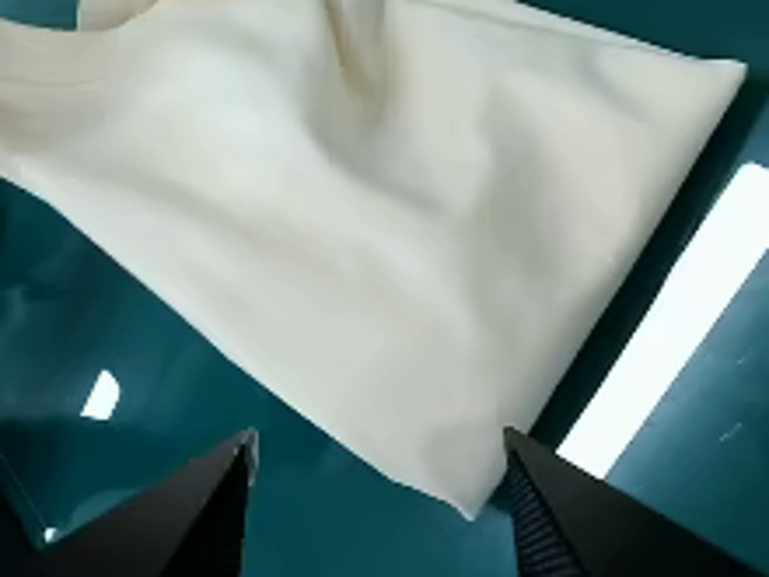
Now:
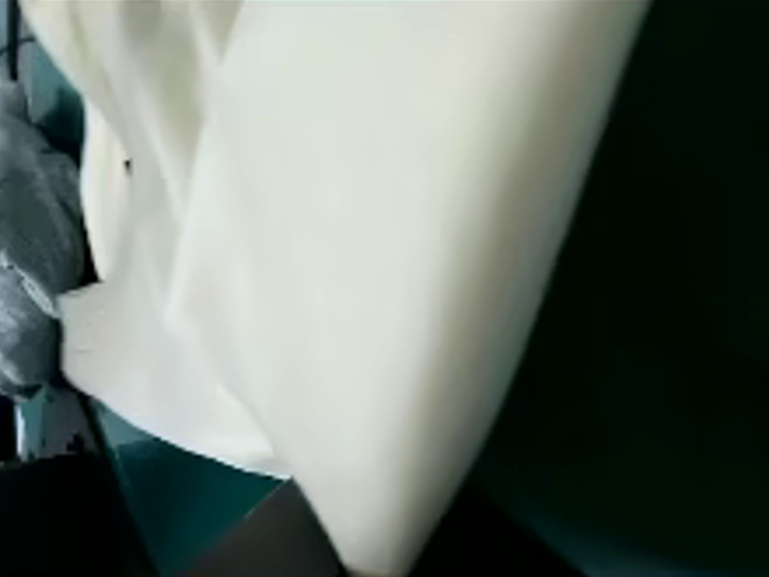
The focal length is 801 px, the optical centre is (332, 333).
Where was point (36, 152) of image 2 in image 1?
out of view
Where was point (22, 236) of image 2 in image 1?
out of view
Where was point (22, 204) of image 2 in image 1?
out of view
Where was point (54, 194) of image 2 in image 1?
out of view
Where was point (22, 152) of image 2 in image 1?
out of view
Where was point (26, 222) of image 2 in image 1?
out of view
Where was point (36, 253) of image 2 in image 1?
out of view
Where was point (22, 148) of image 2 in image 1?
out of view
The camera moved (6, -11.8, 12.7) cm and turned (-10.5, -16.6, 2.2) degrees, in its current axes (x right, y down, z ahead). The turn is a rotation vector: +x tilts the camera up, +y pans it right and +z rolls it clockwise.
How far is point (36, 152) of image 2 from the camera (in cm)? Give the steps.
Match in image 1: out of view, so can't triangulate
Depth ≈ 49.3 cm
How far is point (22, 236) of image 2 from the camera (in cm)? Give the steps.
Match in image 1: out of view, so can't triangulate
Depth ≈ 47.2 cm
